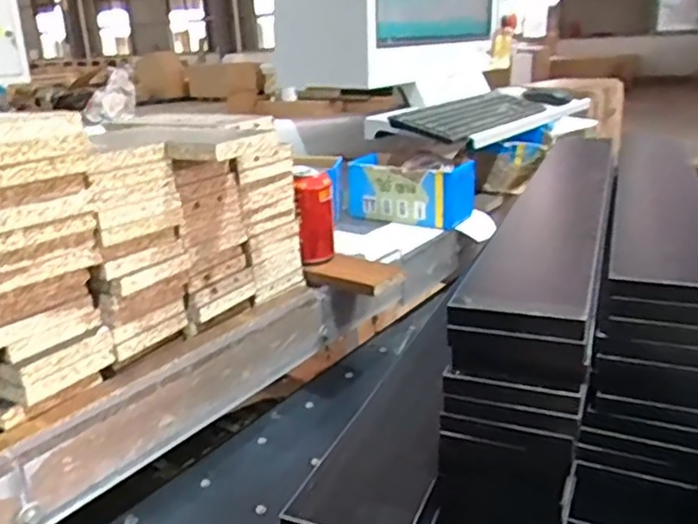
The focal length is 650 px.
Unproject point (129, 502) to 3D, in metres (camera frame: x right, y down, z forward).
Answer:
(-0.342, 0.374, 1.015)

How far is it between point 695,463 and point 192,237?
0.477 metres

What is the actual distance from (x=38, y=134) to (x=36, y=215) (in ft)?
0.200

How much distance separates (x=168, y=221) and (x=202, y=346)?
0.129 metres

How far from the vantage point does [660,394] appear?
47.8cm

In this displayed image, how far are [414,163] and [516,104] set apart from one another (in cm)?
29.1

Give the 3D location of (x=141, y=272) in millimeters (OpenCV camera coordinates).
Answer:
(-184, 10, 578)

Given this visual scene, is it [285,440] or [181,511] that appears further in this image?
[285,440]

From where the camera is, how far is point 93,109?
2508 mm

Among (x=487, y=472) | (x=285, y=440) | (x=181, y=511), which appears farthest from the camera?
(x=285, y=440)

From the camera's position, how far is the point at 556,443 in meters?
0.429

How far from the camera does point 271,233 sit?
0.745m

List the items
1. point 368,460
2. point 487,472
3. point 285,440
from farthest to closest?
point 285,440, point 368,460, point 487,472

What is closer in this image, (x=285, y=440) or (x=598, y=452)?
(x=598, y=452)

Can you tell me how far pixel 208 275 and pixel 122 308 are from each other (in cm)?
11.0

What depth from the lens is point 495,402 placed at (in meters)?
0.438

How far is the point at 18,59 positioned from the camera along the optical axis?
254.0 centimetres

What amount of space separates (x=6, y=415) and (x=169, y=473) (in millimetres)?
623

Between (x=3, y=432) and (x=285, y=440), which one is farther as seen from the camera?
(x=285, y=440)

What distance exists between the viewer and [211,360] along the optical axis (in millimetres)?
639

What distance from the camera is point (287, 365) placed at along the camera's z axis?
2.395 ft

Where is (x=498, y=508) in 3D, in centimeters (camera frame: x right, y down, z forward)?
(11.0, 18.1, 47.9)

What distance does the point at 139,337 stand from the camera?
60.0 cm
